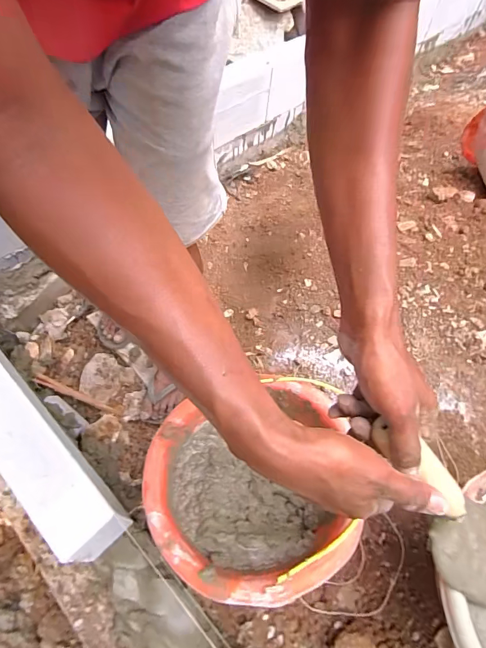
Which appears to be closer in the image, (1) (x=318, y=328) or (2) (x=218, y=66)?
(2) (x=218, y=66)

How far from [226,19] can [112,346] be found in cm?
81.7

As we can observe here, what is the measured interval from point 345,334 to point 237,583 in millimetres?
320

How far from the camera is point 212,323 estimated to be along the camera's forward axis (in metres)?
0.253

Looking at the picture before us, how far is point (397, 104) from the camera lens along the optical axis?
0.291 meters

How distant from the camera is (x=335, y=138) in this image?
30.8 centimetres

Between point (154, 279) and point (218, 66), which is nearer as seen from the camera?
point (154, 279)

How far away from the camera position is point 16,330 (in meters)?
1.096

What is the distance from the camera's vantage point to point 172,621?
70.5 cm

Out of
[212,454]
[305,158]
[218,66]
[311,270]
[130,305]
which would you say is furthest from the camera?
[305,158]

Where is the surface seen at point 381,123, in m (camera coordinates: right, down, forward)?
(0.108, -0.157, 0.292)

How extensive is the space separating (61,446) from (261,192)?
1034 mm

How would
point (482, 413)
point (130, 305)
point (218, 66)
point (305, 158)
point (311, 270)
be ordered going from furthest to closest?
point (305, 158) → point (311, 270) → point (482, 413) → point (218, 66) → point (130, 305)

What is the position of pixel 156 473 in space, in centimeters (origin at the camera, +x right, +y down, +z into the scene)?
(-11.7, 20.2, 50.6)

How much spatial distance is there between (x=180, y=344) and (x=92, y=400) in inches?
34.24

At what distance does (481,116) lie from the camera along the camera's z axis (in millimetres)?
1015

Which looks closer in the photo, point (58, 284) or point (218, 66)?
point (218, 66)

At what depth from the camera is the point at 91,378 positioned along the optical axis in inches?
39.90

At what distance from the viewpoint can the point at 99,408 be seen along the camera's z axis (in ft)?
3.250

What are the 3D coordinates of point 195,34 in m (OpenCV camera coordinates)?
(-0.055, -0.336, 0.434)

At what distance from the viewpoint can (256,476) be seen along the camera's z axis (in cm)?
56.2

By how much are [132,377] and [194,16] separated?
2.684 feet

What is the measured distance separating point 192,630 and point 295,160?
1478mm
